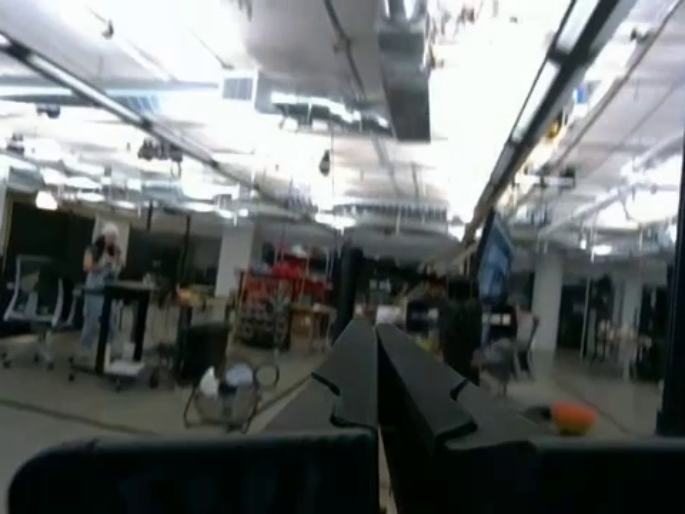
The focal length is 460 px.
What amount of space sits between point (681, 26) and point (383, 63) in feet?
5.91

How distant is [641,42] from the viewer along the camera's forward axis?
2925mm

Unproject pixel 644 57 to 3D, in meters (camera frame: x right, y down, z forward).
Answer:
(1.999, -1.319, 3.060)

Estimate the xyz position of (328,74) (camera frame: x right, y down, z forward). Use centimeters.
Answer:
(-11.6, -152.0, 386.4)

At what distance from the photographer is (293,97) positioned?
4105mm

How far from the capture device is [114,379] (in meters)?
4.12

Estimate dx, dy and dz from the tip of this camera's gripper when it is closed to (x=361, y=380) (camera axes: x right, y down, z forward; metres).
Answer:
(-0.006, 0.000, -0.035)

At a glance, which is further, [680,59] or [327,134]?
[327,134]

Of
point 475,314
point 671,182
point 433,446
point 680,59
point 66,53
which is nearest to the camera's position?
point 433,446

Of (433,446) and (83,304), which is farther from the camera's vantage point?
(83,304)

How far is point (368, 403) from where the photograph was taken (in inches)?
2.66

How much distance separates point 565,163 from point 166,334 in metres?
4.54

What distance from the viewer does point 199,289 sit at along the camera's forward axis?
5068 mm

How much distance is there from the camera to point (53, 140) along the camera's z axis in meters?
5.03

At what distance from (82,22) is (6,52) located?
80.4 centimetres

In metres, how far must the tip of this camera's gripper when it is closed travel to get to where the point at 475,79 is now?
3.72

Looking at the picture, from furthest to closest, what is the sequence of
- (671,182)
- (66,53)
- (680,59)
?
(671,182) → (66,53) → (680,59)

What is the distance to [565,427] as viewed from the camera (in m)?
1.39

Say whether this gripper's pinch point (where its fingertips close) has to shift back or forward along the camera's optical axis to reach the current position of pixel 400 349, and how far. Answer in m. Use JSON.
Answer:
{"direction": "back", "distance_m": 0.021}

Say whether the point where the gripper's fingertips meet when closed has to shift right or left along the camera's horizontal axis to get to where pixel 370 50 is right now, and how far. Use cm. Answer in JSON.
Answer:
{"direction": "right", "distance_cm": 19.8}

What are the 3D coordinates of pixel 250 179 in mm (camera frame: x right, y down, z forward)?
(-1030, -867, 5155)

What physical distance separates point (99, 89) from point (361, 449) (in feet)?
14.50

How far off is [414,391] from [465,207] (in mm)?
5004

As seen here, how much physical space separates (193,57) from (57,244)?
94.81 inches

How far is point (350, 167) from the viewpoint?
16.190ft

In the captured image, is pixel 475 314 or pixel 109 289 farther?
pixel 109 289

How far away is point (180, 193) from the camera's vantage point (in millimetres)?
5120
